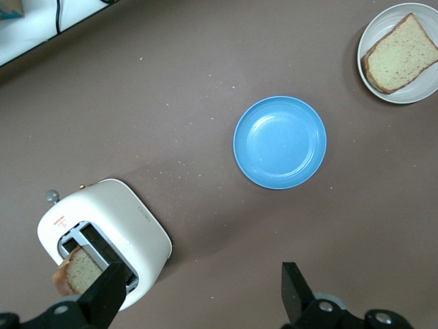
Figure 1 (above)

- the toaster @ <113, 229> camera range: 17.9in
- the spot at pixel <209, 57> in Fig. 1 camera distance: 22.3in
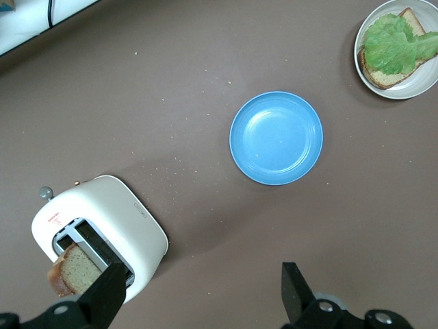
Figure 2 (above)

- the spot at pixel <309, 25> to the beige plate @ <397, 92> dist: 9.2in
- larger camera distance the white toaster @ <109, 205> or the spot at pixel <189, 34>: the spot at pixel <189, 34>
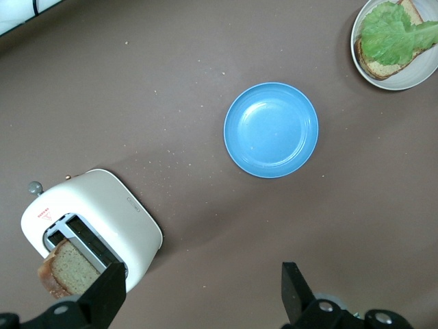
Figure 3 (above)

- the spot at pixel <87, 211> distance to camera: 17.1in
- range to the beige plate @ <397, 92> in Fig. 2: 22.0in
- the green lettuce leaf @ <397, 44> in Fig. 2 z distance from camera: 20.7in
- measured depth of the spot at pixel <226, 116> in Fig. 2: 22.8in
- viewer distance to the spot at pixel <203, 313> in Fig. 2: 25.2in
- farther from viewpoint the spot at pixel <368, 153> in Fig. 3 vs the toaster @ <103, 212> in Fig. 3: the spot at pixel <368, 153> in Fig. 3
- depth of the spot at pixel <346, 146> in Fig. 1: 23.1in
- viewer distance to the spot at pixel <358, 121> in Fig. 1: 22.8in
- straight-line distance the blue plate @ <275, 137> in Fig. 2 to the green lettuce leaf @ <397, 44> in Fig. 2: 11.8in
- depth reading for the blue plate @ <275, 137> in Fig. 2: 22.7in
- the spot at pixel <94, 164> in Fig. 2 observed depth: 23.3in
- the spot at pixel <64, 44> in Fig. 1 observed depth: 22.2in
